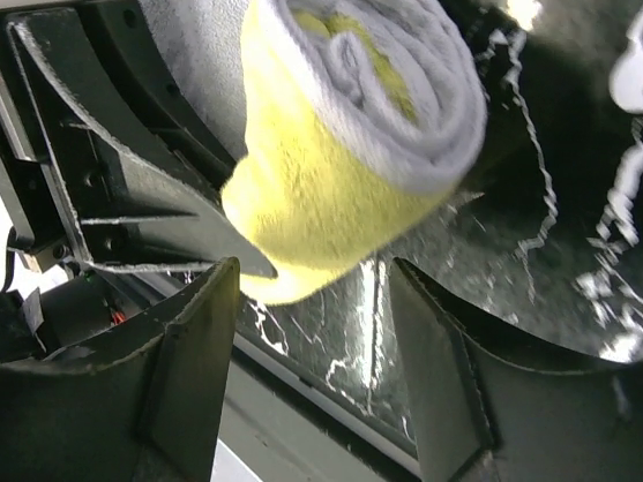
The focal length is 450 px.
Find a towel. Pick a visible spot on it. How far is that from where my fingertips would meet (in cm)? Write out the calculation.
Where the fingertips would meet: at (313, 269), depth ≈ 14.9 cm
Towel: at (364, 133), depth ≈ 11.1 cm
Forward = object depth − fingertip depth = 11.1 − 14.9 = -3.8 cm
Right of the fingertips ≈ 1.3 cm
Down from the fingertips ≈ -3.8 cm
Distance = √(forward² + right² + down²) = √((-3.8)² + 1.3² + (-3.8)²) = 5.5 cm
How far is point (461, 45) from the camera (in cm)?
12.5
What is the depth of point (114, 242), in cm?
19.3
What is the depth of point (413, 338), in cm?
11.5
